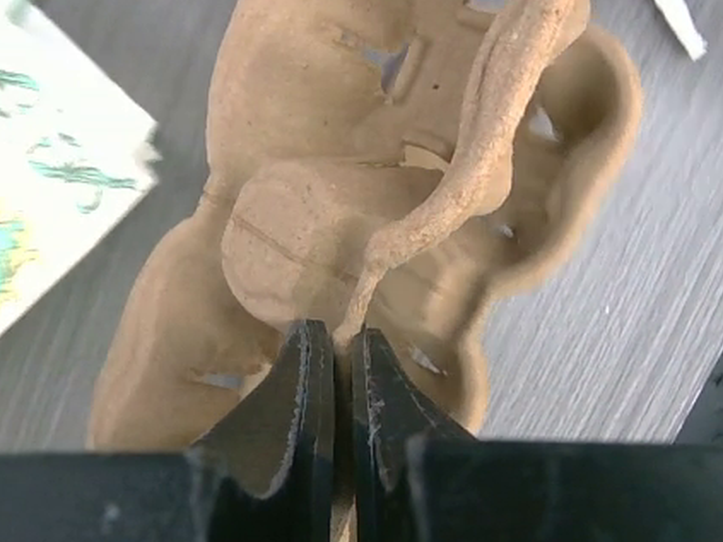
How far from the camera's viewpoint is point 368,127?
0.630 feet

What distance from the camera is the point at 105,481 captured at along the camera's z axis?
1.31 inches

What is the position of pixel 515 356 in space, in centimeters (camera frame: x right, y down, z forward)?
(7.0, 3.9, 30.8)

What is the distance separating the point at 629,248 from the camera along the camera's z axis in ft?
0.996

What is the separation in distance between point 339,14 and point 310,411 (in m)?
0.125

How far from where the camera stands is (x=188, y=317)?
0.195 metres

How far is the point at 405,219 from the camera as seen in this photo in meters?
0.129

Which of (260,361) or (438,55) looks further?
(260,361)

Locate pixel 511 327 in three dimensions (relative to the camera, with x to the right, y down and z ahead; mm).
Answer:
(68, 26, 306)

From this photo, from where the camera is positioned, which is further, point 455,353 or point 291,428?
point 455,353

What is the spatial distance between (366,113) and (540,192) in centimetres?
5.5

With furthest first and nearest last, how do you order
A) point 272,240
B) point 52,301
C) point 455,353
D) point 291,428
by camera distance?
point 52,301
point 455,353
point 272,240
point 291,428

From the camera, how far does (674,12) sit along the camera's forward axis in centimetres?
29.0

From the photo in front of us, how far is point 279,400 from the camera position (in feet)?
0.321

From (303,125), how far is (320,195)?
0.044 meters

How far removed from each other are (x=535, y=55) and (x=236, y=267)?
0.279ft

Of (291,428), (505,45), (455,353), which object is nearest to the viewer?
(291,428)

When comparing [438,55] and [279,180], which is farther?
[438,55]

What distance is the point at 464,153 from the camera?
0.403ft

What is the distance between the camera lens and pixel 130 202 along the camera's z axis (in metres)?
0.195

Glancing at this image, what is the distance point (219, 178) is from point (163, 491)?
15.4cm

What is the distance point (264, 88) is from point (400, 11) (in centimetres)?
4.4

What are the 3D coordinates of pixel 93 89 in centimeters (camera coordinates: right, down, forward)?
(-11.6, -7.8, 28.5)
